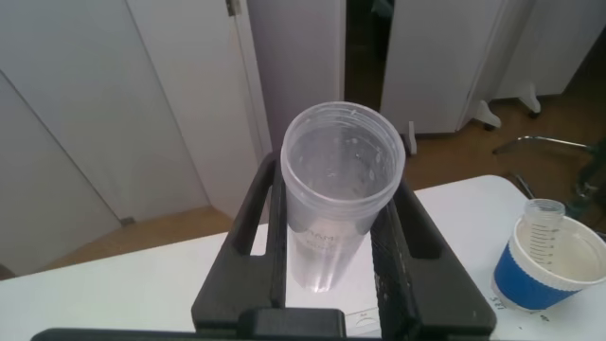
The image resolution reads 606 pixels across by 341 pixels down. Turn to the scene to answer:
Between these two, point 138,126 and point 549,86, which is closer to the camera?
point 138,126

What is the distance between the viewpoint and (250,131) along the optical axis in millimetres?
860

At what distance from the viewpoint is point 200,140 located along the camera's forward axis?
1.082m

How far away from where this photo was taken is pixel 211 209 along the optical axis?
1.404 meters

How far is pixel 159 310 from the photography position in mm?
355

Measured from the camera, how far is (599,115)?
5.313 ft

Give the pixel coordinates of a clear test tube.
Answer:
[342, 162]

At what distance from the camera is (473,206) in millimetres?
430

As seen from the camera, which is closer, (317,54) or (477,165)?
(317,54)

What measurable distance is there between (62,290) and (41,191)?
97.7 centimetres

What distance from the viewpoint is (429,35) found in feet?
4.007

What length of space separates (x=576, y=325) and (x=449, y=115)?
1321mm

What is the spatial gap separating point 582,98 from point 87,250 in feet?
8.740

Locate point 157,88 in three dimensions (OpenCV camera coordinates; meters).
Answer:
(-0.472, -0.282, 1.012)

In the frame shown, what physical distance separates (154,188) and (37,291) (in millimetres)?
959

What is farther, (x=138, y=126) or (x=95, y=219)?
(x=95, y=219)

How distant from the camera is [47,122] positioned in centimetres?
99.6

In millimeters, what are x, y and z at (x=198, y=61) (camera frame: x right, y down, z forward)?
(-271, -299, 812)
